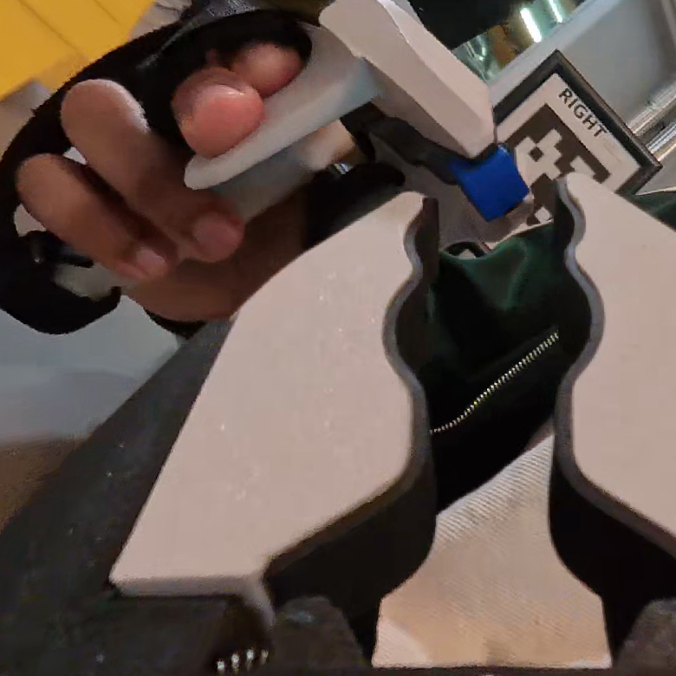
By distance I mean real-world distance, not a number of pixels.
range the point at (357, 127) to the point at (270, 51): 48 mm
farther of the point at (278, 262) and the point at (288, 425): The point at (278, 262)
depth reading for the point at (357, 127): 208 mm
